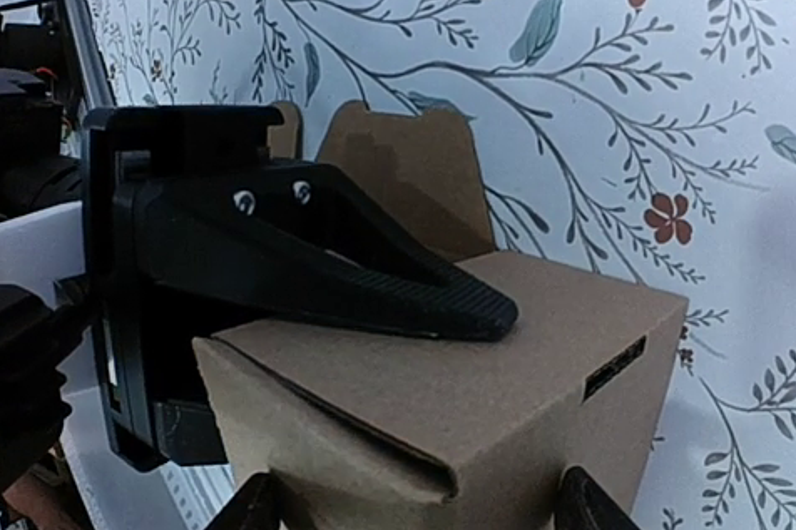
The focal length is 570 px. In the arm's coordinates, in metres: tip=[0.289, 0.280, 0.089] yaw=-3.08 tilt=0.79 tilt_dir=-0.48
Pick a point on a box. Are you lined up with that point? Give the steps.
Box: at (420, 455)
Spot straight below the gripper: (417, 499)
Error right in the picture ~ 0.016 m
Error up in the picture ~ 0.022 m
Picture right, in the arm's axes = (cos(yaw), sin(yaw)) = (cos(-3.08), sin(-3.08)) = (-0.998, -0.062)
Picture up, in the arm's axes = (-sin(yaw), cos(yaw)) = (0.062, -0.998)
Move = error right * picture right + error up * picture up = 0.016 * (-0.998, -0.062) + 0.022 * (0.062, -0.998) = (-0.015, -0.023) m
New position = tip + move = (0.289, 0.280) + (-0.015, -0.023) = (0.274, 0.257) m
Length of the move = sqrt((-0.015)**2 + (-0.023)**2) = 0.027 m
Lined up (within 0.02 m)? 0.027 >= 0.02, so no
